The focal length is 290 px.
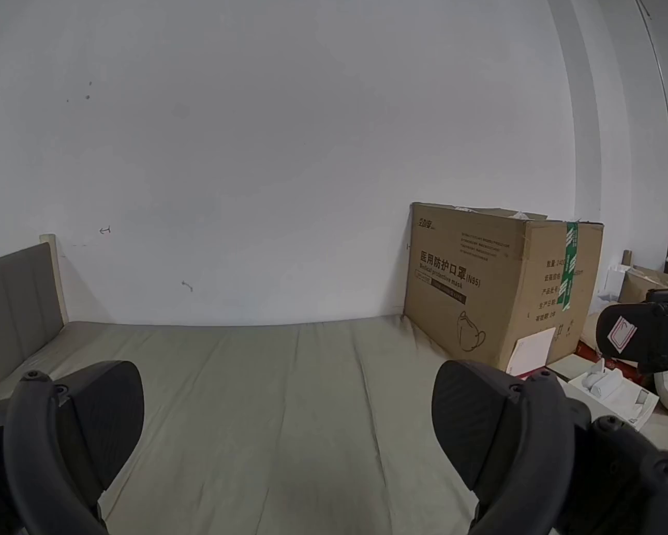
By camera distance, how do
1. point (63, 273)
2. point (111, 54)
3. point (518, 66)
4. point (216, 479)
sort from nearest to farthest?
point (216, 479)
point (111, 54)
point (63, 273)
point (518, 66)

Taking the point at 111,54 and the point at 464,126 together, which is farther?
the point at 464,126

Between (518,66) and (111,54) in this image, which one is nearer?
(111,54)

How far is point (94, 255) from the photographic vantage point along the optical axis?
893 mm

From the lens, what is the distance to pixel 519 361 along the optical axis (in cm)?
78.4

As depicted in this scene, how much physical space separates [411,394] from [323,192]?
758 mm

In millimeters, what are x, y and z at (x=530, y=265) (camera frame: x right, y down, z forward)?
(538, 11, 700)

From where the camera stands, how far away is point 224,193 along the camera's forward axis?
987 millimetres

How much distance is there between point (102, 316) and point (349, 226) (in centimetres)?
109.9

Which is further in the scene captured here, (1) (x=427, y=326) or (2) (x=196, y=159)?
(1) (x=427, y=326)

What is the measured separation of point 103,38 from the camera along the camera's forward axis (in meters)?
0.665

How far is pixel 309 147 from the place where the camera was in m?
1.031

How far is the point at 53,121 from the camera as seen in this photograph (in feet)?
2.278

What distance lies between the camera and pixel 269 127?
3.181 ft

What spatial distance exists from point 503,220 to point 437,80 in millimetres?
769

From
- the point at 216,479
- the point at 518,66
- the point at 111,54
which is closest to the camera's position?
the point at 216,479

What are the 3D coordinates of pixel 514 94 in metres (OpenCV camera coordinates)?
(1.003, -0.865, 1.211)

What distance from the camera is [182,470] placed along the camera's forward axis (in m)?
0.451

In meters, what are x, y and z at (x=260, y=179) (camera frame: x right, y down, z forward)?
(-0.266, -0.319, 1.011)

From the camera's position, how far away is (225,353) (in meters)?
0.916

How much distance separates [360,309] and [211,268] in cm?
64.1

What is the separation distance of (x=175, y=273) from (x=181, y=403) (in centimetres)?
53.8

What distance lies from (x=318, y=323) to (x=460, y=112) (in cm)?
113.0
